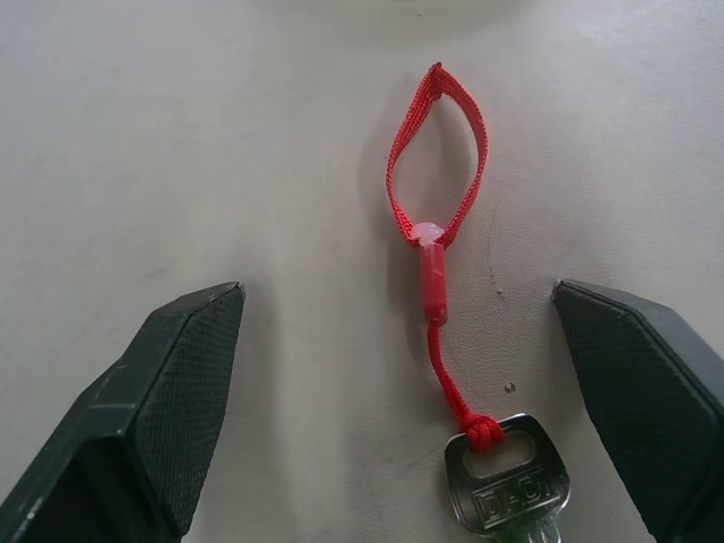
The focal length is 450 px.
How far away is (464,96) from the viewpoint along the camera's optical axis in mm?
118

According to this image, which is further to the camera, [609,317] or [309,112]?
[309,112]

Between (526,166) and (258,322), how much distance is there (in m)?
0.077

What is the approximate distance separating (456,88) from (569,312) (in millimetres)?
65

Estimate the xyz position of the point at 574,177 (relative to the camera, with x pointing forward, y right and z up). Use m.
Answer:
(0.113, 0.054, 0.024)

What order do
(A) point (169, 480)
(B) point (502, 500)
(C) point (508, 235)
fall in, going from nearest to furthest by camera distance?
1. (A) point (169, 480)
2. (B) point (502, 500)
3. (C) point (508, 235)

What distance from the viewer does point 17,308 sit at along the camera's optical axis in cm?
10.8

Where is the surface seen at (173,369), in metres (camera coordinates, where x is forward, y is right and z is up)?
(0.067, -0.028, -0.015)

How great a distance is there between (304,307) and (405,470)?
42mm

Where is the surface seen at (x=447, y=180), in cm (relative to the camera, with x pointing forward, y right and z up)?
(11.3, 2.1, 2.3)

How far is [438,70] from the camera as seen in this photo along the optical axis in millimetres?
120

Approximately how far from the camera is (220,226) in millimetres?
114

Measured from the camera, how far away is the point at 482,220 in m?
0.109

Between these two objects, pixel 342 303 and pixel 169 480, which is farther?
pixel 342 303

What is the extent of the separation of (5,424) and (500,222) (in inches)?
4.81

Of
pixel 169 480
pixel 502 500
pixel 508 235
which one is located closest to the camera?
pixel 169 480

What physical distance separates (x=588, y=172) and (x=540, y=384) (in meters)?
0.056

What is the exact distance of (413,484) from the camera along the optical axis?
90 mm

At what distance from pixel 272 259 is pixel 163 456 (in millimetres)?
56

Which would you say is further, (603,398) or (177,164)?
(177,164)

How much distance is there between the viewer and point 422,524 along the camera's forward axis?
0.286 ft

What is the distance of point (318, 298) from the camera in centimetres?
10.5

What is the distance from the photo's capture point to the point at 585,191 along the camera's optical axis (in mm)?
111
